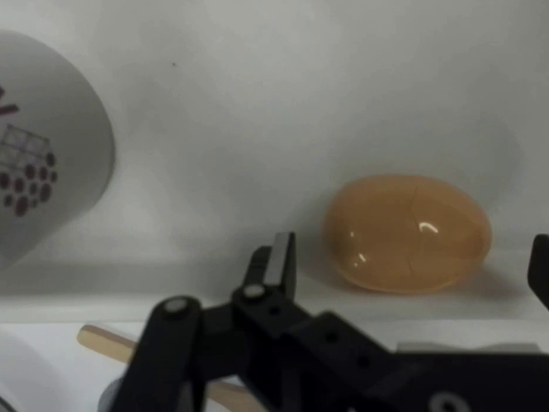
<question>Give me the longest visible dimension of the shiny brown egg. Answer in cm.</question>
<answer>6.1 centimeters</answer>
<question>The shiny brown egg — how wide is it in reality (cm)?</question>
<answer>4.3 centimeters</answer>
